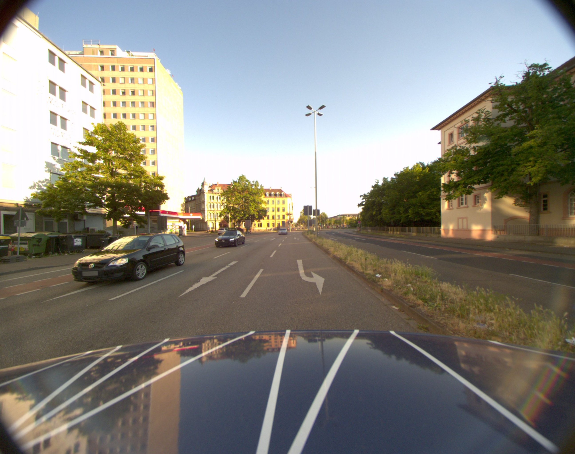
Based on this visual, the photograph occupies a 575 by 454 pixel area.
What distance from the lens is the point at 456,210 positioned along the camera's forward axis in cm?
2116

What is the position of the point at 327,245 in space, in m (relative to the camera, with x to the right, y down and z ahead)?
(2.71, 1.12, 14.12)

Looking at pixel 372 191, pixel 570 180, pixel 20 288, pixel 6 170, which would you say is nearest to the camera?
pixel 20 288

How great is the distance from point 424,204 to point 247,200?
43.2m

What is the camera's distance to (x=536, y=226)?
17.1m

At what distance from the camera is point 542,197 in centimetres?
1720

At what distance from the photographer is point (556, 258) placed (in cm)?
1004

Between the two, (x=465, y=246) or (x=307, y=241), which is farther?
(x=307, y=241)

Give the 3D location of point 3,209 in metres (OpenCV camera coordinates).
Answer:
(-21.07, -1.45, 14.94)

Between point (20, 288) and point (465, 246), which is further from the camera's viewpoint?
point (465, 246)

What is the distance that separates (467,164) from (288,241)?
1703 centimetres

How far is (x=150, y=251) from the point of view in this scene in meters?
6.86

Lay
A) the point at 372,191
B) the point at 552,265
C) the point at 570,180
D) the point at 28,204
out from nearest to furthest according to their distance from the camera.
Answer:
the point at 552,265
the point at 570,180
the point at 28,204
the point at 372,191

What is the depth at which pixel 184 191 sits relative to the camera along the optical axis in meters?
60.4

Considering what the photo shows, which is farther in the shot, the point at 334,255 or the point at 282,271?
the point at 334,255

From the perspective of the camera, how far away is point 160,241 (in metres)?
7.76

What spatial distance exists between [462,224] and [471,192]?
4.45 meters

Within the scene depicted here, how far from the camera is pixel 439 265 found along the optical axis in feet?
26.7

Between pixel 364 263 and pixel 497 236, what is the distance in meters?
17.6

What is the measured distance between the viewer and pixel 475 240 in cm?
1893

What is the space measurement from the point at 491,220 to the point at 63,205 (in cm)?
3362

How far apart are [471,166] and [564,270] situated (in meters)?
11.6

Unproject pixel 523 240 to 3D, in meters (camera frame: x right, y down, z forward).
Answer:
(17.37, 0.86, 14.92)
